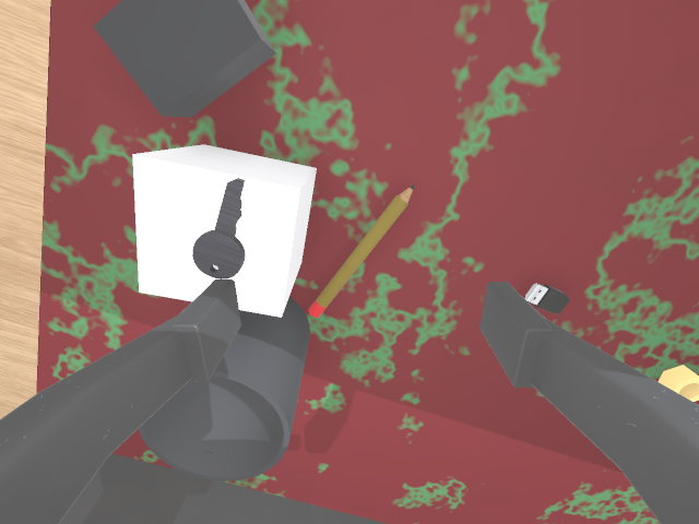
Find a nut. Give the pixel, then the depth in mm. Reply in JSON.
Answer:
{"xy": [680, 379], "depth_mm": 257}

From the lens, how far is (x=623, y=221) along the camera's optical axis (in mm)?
221

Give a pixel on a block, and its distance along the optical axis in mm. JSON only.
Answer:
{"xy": [185, 49], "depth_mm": 155}

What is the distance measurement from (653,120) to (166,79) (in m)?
0.272

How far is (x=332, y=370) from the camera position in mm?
271

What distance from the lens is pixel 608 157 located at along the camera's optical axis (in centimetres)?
20.5

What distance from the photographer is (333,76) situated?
7.46 inches

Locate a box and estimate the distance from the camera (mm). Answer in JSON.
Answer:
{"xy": [192, 211], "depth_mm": 145}

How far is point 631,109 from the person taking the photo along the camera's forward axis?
0.639 feet

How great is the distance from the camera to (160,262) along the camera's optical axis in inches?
6.09

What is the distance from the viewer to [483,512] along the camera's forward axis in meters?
0.340

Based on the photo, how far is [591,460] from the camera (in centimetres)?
30.9

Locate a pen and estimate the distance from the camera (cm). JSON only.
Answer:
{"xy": [360, 252], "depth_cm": 22.1}

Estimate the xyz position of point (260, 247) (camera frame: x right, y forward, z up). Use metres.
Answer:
(-0.041, 0.151, 0.007)

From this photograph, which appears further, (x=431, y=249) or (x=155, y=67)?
(x=431, y=249)

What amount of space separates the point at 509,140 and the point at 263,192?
15.4 cm

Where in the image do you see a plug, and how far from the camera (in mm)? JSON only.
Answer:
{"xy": [547, 298], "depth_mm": 234}

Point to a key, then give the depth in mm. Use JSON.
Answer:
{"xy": [223, 238], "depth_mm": 146}

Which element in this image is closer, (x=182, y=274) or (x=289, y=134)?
(x=182, y=274)

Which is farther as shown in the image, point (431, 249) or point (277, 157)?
point (431, 249)

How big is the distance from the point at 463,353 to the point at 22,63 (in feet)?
3.711

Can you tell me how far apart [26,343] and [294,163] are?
137.9 cm

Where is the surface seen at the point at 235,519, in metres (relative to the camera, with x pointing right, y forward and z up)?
(-0.175, 0.507, -0.394)
